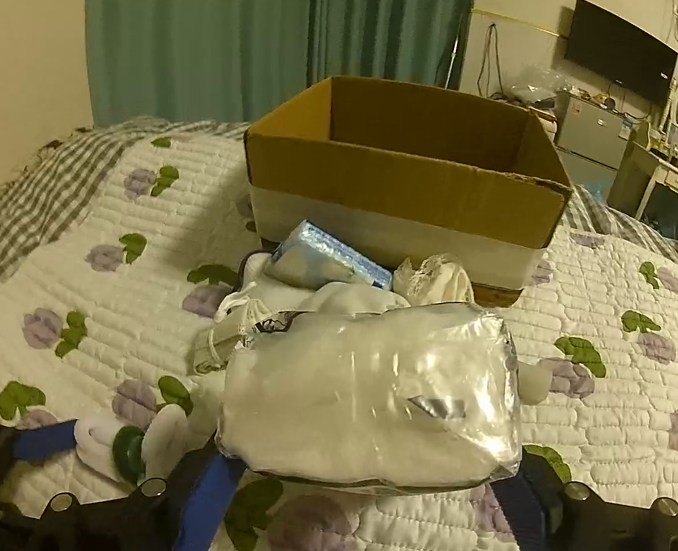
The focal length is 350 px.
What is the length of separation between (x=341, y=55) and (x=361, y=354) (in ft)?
7.169

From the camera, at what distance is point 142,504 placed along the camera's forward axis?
0.061 meters

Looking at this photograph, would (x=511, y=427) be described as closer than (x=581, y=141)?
Yes

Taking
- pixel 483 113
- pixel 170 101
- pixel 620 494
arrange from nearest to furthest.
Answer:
1. pixel 620 494
2. pixel 483 113
3. pixel 170 101

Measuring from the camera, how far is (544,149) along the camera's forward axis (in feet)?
0.793

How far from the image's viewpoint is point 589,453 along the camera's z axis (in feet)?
0.495

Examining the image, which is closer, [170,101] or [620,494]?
[620,494]

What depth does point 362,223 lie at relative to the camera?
22.7 cm

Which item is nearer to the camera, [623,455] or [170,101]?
[623,455]

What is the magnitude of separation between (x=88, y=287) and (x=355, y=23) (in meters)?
2.070

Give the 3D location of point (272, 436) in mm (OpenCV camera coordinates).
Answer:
(-17, 39, 80)

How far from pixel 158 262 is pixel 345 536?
264 mm

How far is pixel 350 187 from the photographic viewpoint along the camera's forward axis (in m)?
0.212

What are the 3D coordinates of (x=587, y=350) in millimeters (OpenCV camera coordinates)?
(188, 51, 215)

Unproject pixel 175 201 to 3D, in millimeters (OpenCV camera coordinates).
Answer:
(-169, -81, 334)

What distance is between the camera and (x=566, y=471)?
145 millimetres

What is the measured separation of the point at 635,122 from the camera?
1.373 m

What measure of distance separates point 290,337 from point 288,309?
116 millimetres

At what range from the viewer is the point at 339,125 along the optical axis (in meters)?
0.363

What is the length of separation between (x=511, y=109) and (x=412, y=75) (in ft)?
6.046

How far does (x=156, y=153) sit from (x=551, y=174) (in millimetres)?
404

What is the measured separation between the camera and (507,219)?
196mm

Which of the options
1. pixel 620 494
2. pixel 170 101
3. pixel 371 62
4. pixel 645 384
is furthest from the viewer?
pixel 371 62
